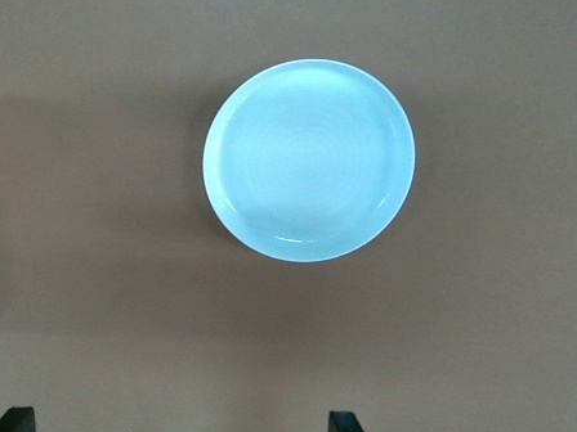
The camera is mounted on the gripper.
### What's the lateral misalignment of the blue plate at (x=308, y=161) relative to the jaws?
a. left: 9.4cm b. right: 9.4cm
b.

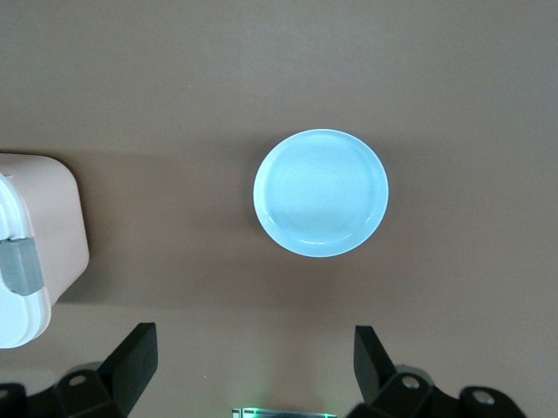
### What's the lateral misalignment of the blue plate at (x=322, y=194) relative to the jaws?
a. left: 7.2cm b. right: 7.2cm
b.

